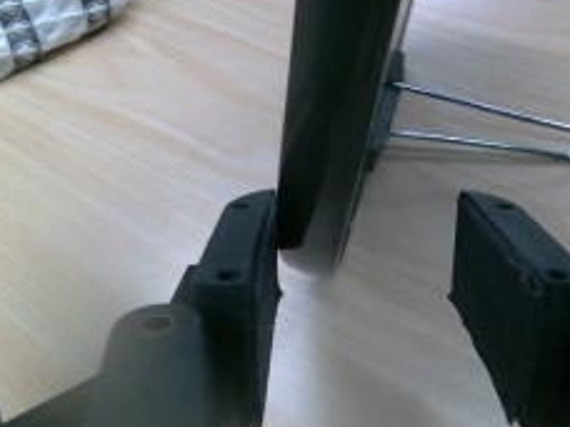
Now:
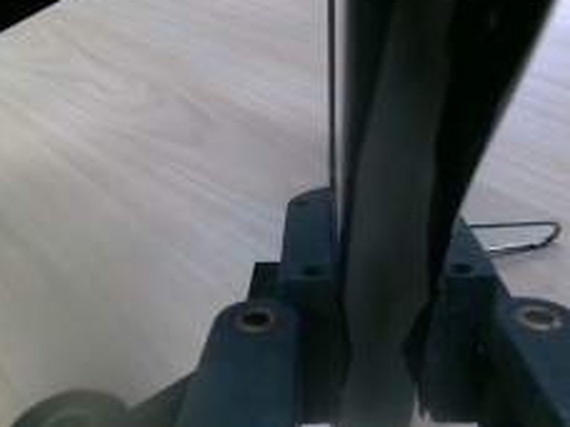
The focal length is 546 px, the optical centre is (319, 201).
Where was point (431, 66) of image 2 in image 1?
on the gripper
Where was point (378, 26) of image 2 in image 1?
on the gripper
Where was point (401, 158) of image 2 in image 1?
on the gripper
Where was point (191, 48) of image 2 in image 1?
out of view
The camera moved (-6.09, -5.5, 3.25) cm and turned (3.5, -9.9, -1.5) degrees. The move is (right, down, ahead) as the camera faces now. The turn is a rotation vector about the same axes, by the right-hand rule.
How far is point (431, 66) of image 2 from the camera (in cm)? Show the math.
Same point in image 1: it moves with the camera, so can't triangulate
Depth ≈ 4.9 cm
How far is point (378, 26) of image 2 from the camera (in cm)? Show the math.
Same point in image 1: it moves with the camera, so can't triangulate
Depth ≈ 4.7 cm
